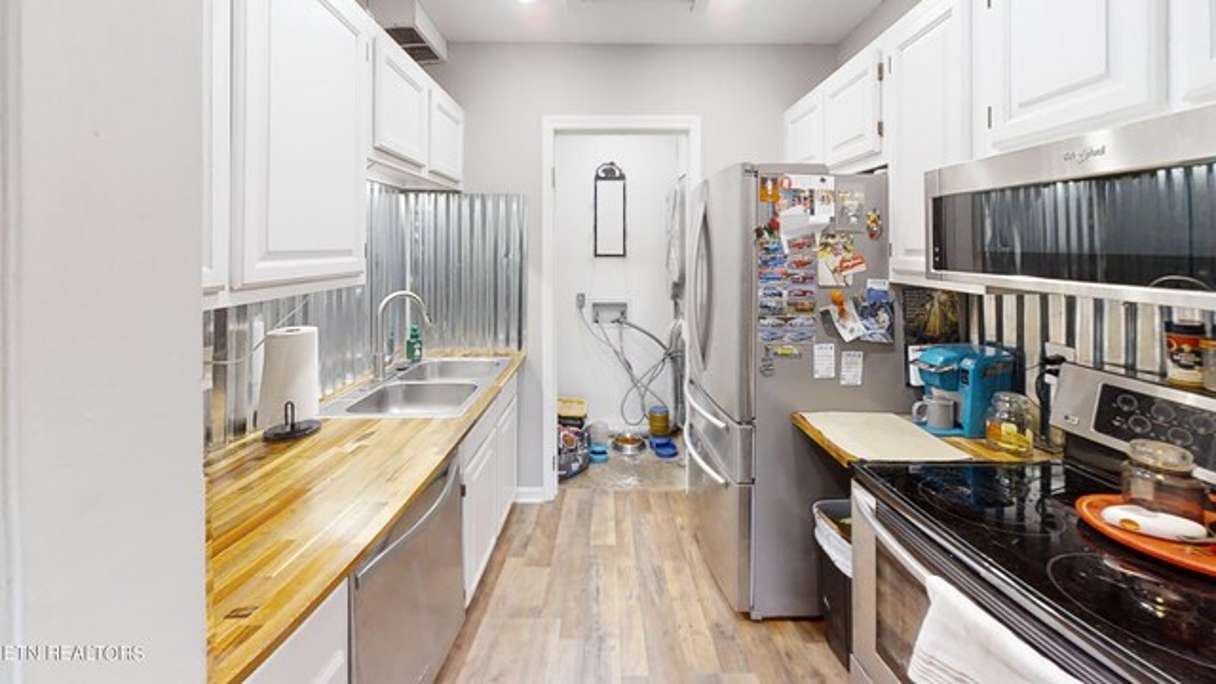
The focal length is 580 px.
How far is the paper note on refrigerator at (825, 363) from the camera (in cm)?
230.3
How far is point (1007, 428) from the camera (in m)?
1.841
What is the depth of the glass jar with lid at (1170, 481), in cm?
115.6
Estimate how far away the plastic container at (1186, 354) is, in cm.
137.7
